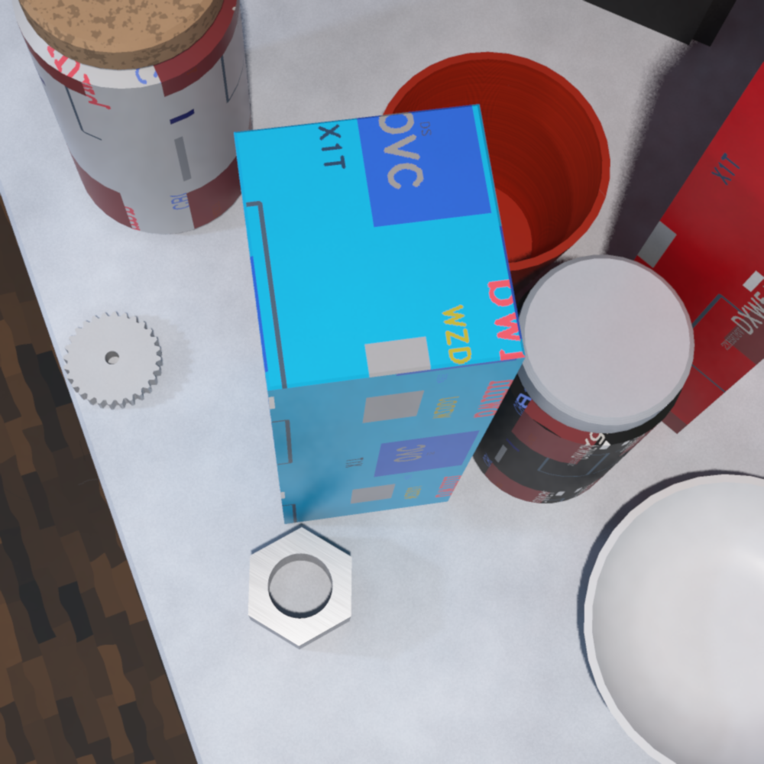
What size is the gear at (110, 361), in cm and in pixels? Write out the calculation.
Actual span ≈ 3.8 cm
Endpoints: (71, 385), (153, 337)
Span in pixels = √((153 − 71)² + (385 − 337)²) = 95 px
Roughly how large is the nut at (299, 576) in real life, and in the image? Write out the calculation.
Actual span ≈ 4.5 cm
Endpoints: (299, 528), (299, 649)
Span in pixels = 649 − 528 = 121 px
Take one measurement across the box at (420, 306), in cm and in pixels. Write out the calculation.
Actual span ≈ 6.5 cm
Endpoints: (259, 328), (514, 294)
Span in pixels = √((514 − 259)² + (328 − 294)²) = 257 px
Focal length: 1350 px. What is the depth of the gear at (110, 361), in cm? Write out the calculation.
Distance = focal length × actual span ÷ span in pixels = 1350 × 3.8 ÷ 95 = 54.0 cm
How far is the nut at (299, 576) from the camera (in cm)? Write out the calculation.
Distance = focal length × actual span ÷ span in pixels = 1350 × 4.5 ÷ 121 = 50.2 cm
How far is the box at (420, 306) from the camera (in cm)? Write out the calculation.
Distance = focal length × actual span ÷ span in pixels = 1350 × 6.5 ÷ 257 = 34.1 cm
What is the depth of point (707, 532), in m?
0.54
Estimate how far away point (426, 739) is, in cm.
51.7
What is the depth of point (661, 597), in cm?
53.2
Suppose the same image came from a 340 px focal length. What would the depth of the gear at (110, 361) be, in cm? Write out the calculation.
Distance = focal length × actual span ÷ span in pixels = 340 × 3.8 ÷ 95 = 13.6 cm
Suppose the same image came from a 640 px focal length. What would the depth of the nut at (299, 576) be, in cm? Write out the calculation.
Distance = focal length × actual span ÷ span in pixels = 640 × 4.5 ÷ 121 = 23.8 cm
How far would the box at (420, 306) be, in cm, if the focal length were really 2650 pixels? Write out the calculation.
Distance = focal length × actual span ÷ span in pixels = 2650 × 6.5 ÷ 257 = 67.0 cm
